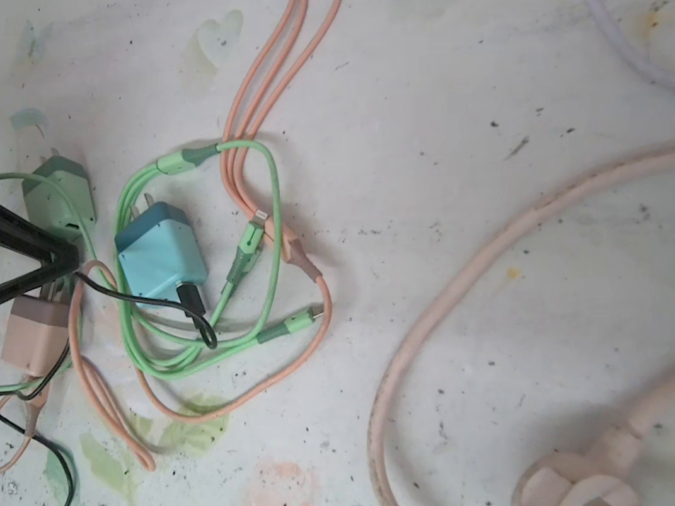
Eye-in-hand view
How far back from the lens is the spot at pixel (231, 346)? 8.6 inches, roughly.
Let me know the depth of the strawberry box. I'd need a view that shows the strawberry box, and this one doesn't.
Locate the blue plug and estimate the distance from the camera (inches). (163, 259), 8.5 inches
